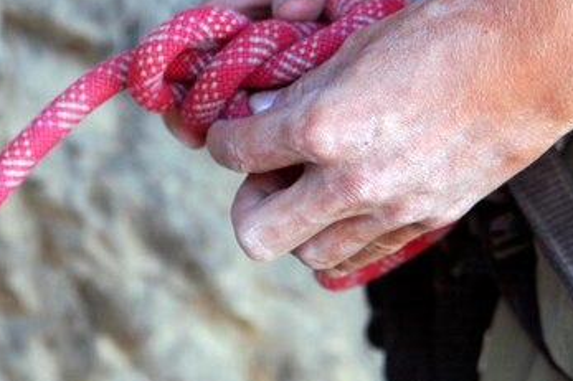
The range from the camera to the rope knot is 67.2 centimeters.
